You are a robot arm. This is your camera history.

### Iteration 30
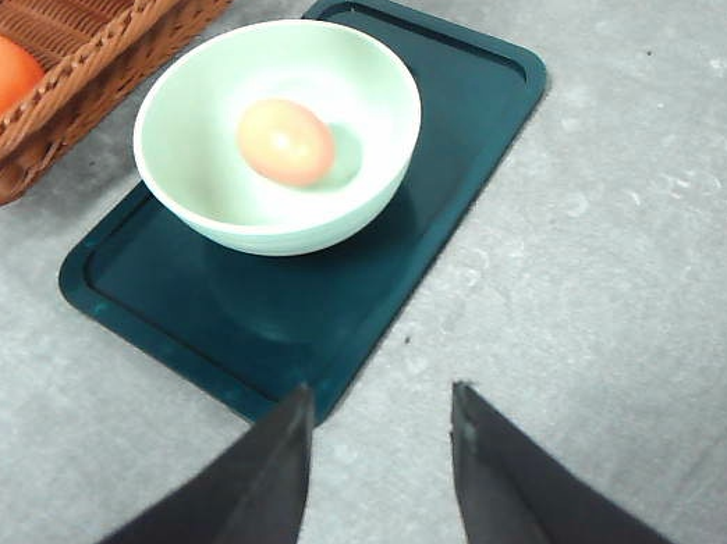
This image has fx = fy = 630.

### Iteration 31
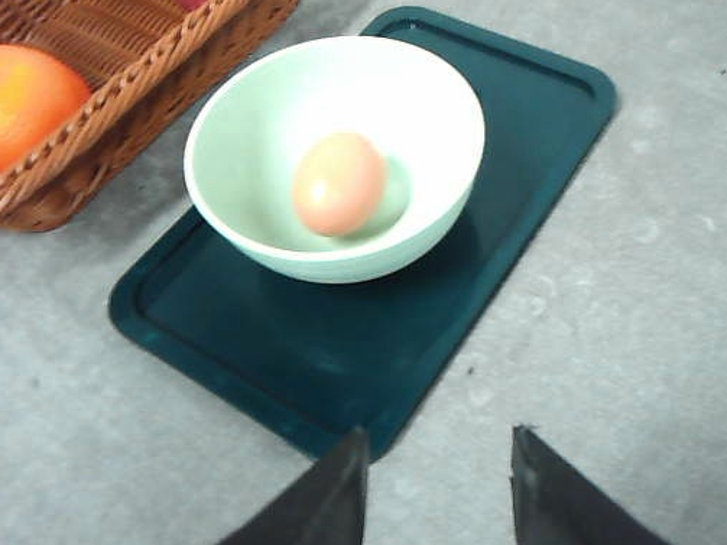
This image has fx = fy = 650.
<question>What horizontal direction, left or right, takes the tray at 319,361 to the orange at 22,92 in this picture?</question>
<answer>left</answer>
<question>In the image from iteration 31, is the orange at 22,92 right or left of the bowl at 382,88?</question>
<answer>left</answer>
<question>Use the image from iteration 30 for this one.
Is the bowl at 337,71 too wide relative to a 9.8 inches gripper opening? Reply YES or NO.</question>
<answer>NO</answer>
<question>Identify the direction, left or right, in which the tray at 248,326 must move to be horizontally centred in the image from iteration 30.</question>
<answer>right</answer>
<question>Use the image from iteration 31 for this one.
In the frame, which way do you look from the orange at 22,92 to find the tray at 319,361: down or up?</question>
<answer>down</answer>
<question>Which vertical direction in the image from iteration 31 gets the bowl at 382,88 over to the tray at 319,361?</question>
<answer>down</answer>
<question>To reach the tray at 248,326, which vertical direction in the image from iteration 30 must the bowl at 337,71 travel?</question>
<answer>down</answer>
